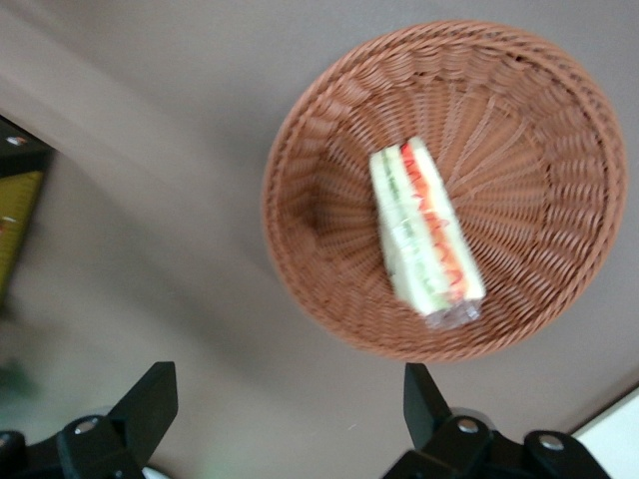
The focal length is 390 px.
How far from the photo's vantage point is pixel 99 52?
358mm

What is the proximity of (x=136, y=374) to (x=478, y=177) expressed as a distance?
467 millimetres

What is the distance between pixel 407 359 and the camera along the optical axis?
1.232ft

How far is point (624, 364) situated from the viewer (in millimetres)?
410

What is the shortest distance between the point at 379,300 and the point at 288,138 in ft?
0.62

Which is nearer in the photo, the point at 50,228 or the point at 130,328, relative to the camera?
the point at 50,228

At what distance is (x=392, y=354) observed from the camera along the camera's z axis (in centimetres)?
37.4

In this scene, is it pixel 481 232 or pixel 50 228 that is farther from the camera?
pixel 50 228

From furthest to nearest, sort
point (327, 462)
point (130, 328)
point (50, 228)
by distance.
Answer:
point (327, 462) > point (130, 328) > point (50, 228)

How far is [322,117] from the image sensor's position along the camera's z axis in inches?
12.65

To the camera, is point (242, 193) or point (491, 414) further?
point (491, 414)

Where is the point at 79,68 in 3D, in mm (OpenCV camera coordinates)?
(-230, -167, 365)

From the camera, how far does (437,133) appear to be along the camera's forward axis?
0.34m

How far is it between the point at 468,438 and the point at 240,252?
0.34 m

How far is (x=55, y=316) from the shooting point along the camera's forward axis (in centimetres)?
47.5

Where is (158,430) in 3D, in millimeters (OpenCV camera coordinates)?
(-57, 64, 133)

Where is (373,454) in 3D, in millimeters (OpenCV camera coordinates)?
(67, 271, 496)

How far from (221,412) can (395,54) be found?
459 mm

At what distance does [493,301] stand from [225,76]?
33.3 cm

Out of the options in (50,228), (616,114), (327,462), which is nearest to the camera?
(616,114)

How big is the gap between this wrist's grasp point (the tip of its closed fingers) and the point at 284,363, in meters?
0.31

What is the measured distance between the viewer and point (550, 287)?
1.138 feet

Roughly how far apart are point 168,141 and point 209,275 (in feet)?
0.48

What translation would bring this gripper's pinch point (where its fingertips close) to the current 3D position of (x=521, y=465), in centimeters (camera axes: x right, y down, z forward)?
(6.2, 0.3, -6.8)

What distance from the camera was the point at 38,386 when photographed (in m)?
0.52

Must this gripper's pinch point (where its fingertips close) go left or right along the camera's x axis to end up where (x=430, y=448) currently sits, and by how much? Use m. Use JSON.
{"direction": "right", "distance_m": 0.039}

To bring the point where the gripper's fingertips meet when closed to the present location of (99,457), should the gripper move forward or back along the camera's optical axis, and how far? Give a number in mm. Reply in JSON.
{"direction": "back", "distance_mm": 71}
